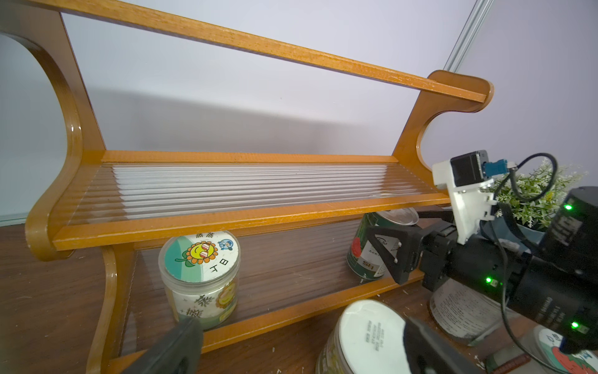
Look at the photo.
[request] I need to line up with the metal can seen at 364,260. How far sideways? No need to be exact.
[reply] 11 cm to the right
[request] How far to the left or right of where the gripper is pointing is the sunflower jar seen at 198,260? No need to be exact.
[reply] 11 cm to the left
[request] How far forward of the tool tip is the metal can seen at 364,260, along the tool axis? No need to be exact.
[reply] About 20 cm
[request] Along the direction of approach, how far does the sunflower jar lie ahead of the tips? No need to be exact.
[reply] About 11 cm
